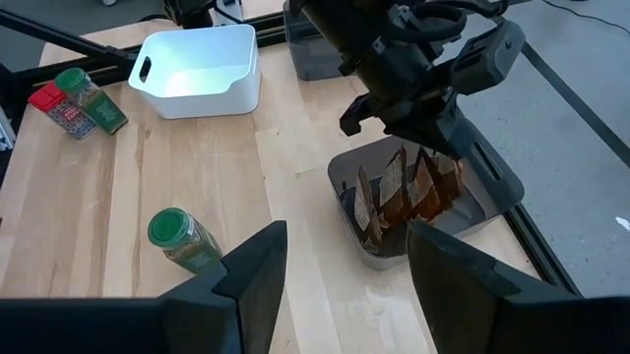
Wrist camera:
[request] From where this photo was taken, how far away is the spot at (522, 36)? No need to be exact.
[reply] 9 inches
[request] From where this photo was taken, how far away is the spot at (156, 92)? No need to be exact.
[reply] 22 inches
[request] From where this photo was taken, how far away is the spot at (184, 80)? No need to be exact.
[reply] 24 inches
